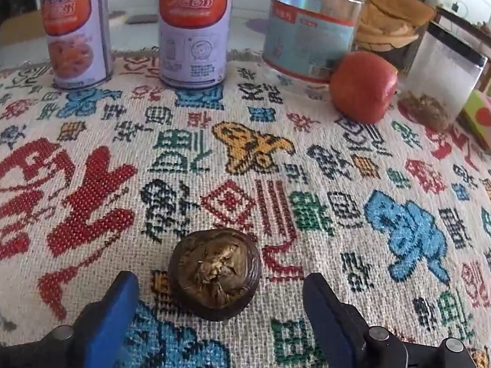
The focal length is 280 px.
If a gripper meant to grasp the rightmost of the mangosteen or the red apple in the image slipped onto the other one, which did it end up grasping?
The mangosteen
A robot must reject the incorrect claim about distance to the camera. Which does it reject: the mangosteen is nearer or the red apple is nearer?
The red apple is nearer
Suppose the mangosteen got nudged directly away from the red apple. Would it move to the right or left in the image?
Left
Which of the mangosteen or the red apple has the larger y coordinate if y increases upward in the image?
The red apple
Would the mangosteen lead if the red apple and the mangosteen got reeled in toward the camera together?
Yes
